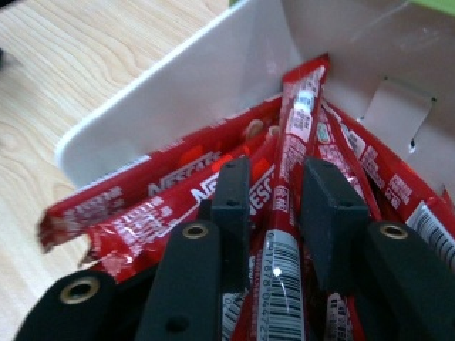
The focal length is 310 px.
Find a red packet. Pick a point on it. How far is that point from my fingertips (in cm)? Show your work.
Where the fingertips would meet: at (269, 188), depth ≈ 11.2 cm
Red packet: at (161, 169), depth ≈ 11.9 cm
Ahead = object depth - fingertip depth = 11.9 - 11.2 = 0.7 cm
Right of the fingertips ≈ -4.1 cm
Down from the fingertips ≈ -0.7 cm
Straight-line distance = √(ahead² + right² + down²) = √(0.7² + (-4.1)² + (-0.7)²) = 4.2 cm
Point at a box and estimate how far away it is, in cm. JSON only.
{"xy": [440, 81], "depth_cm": 13.0}
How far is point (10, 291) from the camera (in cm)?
17.8
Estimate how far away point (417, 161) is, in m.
0.169
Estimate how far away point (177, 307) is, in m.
0.051
